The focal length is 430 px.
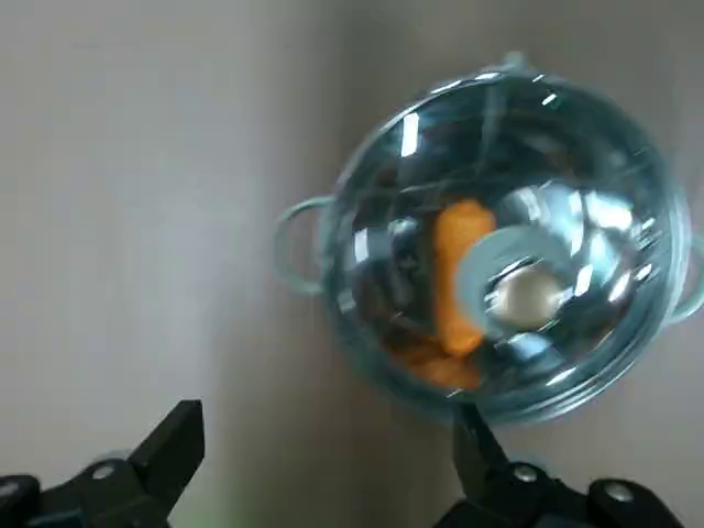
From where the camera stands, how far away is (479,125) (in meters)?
0.296

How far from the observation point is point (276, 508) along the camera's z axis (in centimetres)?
49.4

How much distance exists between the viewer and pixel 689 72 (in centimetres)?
36.3

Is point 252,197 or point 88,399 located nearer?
point 252,197

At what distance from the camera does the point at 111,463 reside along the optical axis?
0.098m

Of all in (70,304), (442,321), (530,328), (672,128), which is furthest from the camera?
(70,304)

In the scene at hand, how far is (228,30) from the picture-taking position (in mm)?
366

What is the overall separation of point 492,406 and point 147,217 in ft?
1.167

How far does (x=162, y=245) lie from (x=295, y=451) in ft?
0.864

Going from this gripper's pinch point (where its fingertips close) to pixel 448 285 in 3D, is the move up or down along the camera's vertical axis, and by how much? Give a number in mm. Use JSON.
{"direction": "up", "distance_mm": 40}

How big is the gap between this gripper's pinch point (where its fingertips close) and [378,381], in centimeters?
18.6

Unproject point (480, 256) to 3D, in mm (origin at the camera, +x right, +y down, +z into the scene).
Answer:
(71, -7, 239)

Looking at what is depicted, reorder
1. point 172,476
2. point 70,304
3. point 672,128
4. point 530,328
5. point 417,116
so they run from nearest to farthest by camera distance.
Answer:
point 172,476, point 530,328, point 417,116, point 672,128, point 70,304

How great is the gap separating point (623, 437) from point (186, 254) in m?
0.496

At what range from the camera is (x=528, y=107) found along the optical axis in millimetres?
288

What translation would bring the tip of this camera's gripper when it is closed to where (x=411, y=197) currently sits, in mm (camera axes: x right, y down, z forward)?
(51, -104, 159)

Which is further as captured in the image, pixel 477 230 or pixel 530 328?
pixel 477 230

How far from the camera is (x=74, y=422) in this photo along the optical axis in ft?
1.552

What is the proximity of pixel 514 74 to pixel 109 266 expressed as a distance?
1.310ft

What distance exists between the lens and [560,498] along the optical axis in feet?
0.307

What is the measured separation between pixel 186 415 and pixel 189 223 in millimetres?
317

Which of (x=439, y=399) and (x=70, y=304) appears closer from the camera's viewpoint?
(x=439, y=399)

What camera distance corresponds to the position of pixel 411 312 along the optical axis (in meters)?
0.344

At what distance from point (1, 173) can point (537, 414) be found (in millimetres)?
530

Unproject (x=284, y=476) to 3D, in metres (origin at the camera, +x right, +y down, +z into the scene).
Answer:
(-0.079, 0.235, 0.483)

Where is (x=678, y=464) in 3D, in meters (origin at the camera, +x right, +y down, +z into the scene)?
(0.351, 0.211, 0.459)

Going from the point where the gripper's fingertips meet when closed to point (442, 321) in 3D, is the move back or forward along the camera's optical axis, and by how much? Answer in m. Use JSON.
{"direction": "forward", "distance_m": 0.156}
